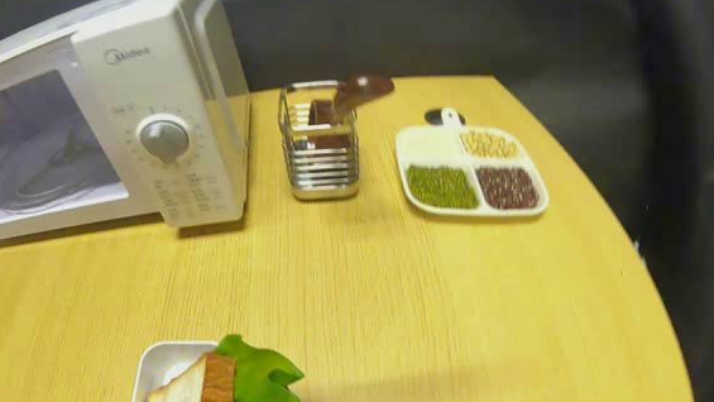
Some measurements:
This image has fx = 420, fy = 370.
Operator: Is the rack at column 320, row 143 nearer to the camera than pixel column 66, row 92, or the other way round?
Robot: pixel column 66, row 92
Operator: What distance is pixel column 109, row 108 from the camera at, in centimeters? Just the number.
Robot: 26.6
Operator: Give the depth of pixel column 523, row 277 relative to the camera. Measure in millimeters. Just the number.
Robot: 343
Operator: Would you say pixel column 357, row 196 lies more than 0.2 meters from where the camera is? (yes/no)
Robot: Yes.
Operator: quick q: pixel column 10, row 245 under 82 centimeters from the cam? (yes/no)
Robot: Yes.
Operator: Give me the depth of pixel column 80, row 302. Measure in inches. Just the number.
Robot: 12.4
